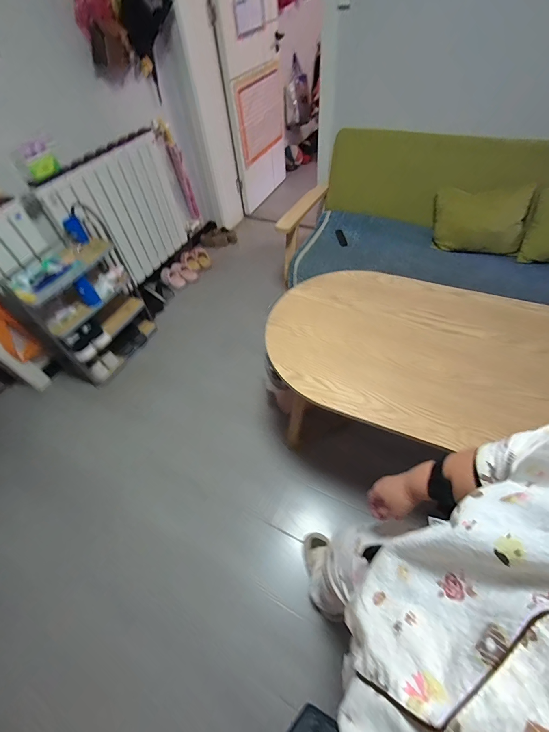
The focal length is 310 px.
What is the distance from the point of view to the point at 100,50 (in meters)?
1.382

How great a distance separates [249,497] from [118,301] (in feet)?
4.213

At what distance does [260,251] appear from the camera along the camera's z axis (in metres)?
2.342

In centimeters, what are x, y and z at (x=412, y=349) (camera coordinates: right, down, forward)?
(40.7, -4.8, 90.0)

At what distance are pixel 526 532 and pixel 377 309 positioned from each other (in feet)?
2.970

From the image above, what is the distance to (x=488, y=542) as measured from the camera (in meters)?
0.196

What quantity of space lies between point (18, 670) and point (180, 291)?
6.395ft

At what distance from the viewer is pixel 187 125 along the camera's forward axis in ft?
6.649

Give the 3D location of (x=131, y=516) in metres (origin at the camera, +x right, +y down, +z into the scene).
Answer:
(-0.582, 0.611, 1.247)

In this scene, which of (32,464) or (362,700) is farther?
(32,464)

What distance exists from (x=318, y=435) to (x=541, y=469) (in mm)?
1058

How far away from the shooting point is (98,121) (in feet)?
5.839

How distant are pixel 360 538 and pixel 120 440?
136.0cm

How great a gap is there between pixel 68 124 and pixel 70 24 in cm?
44.4

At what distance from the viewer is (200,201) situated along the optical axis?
2407 millimetres

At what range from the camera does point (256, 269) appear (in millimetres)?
2327

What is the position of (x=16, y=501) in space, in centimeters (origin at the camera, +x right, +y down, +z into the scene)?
(-137.0, 71.7, 162.4)

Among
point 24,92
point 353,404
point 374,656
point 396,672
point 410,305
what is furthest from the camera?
point 24,92

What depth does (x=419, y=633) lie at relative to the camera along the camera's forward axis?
21.7 centimetres

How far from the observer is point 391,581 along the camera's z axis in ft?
0.892

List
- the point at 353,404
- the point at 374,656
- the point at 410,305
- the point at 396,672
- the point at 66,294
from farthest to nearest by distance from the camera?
the point at 66,294
the point at 410,305
the point at 353,404
the point at 374,656
the point at 396,672

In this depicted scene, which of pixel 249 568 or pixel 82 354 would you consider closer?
pixel 249 568

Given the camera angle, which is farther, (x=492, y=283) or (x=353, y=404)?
(x=492, y=283)
